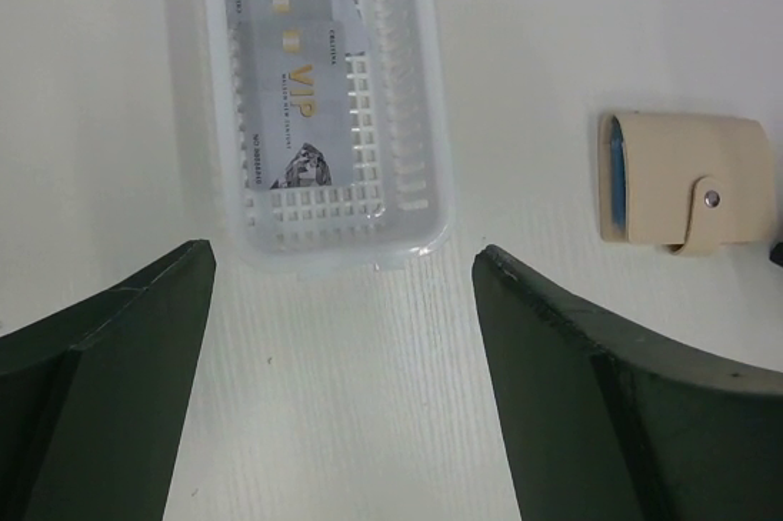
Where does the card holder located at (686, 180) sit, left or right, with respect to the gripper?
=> I'm going with right.
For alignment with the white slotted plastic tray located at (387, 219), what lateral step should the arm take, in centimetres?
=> About 2.5 cm right, I think.
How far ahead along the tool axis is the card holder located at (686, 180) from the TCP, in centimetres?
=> Close to 13.6 cm.
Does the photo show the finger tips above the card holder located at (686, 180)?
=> No.
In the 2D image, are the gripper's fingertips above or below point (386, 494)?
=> In the 2D image, the gripper's fingertips are above point (386, 494).
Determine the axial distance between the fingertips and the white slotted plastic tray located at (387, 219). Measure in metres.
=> Something like 0.096 m.
